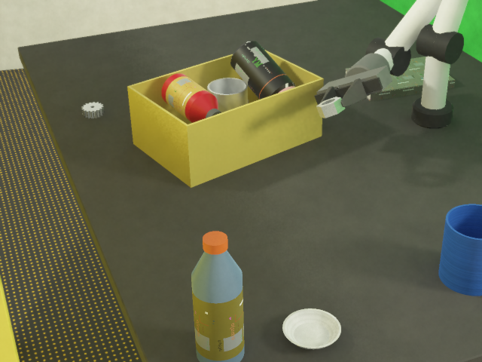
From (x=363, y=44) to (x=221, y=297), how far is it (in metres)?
1.12

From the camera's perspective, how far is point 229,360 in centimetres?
102.8

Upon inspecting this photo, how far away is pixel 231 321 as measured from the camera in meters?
1.00

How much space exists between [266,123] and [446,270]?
1.479 ft

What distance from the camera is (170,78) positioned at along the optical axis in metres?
1.48

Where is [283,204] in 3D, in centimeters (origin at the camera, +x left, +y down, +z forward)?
(-7.1, 3.8, 135.5)

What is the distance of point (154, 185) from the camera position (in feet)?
4.64

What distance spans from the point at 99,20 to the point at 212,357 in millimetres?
3290

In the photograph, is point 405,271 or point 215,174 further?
point 215,174

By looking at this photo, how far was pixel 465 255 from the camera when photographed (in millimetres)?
1114

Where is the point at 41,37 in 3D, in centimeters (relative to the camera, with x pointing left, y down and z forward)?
(100.1, -72.1, 406.8)

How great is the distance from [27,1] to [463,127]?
291.6 cm

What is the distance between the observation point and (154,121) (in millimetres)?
1436

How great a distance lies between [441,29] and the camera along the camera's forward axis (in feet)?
4.88

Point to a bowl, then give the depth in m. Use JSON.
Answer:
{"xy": [312, 328], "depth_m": 1.088}

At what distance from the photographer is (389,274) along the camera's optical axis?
1.19 meters

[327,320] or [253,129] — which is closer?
[327,320]

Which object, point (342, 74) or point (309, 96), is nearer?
point (309, 96)
